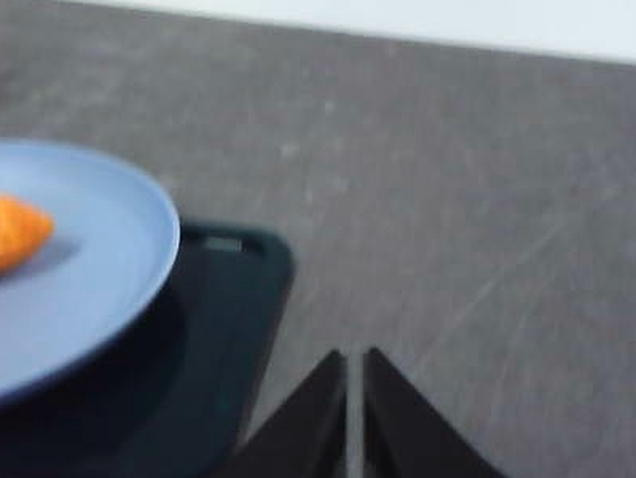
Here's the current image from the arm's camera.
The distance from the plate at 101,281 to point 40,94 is 25.6 centimetres.
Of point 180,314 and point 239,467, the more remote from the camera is point 180,314.
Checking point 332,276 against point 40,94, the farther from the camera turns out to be point 40,94.
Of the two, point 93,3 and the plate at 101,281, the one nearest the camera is the plate at 101,281.
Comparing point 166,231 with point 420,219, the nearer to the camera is point 166,231.
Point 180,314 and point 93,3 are 52.4 centimetres apart.
